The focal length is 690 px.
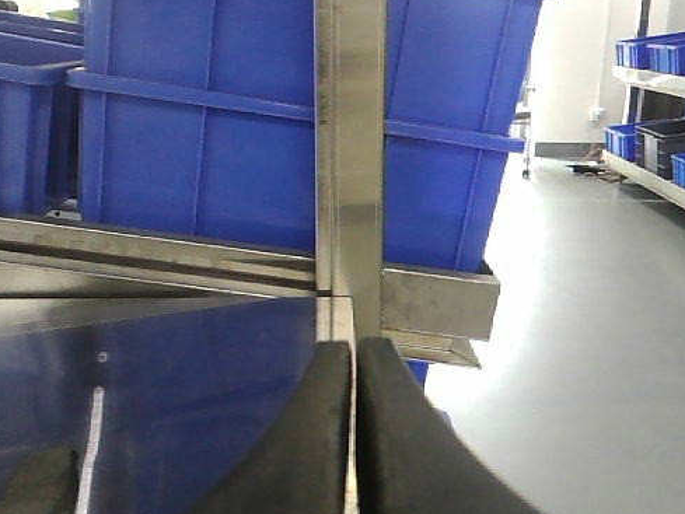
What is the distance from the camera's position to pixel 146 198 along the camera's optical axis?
0.730 meters

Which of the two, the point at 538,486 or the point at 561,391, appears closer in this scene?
the point at 538,486

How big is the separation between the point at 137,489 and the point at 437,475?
1.197 feet

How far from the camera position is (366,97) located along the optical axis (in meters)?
0.614

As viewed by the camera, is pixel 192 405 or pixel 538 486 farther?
pixel 538 486

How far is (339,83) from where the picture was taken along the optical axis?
0.613 m

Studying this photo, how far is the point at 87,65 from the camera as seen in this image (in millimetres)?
686

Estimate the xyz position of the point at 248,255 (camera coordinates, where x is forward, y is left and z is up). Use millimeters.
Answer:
(709, 95, 1)

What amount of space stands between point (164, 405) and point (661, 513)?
138.0 cm

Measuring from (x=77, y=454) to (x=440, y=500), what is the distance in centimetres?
40.2

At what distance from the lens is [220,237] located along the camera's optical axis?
0.742 meters

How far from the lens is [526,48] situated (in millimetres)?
700

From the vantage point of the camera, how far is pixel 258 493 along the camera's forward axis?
0.076 meters

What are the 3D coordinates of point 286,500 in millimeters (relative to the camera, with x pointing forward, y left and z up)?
(74, 6, -25)

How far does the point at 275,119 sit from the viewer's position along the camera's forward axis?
69.8 centimetres

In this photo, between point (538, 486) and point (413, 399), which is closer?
point (413, 399)

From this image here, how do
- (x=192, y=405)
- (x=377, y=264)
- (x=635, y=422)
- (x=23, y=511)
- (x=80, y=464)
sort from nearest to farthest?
1. (x=23, y=511)
2. (x=80, y=464)
3. (x=192, y=405)
4. (x=377, y=264)
5. (x=635, y=422)

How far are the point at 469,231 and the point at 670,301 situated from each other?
200.5 cm

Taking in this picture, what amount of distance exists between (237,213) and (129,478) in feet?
1.197

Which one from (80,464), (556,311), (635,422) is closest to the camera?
(80,464)

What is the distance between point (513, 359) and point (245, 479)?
2117 millimetres

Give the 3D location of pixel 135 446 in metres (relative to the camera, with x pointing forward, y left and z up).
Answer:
(0.442, 0.128, -0.117)

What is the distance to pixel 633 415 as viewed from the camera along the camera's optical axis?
1.842 meters
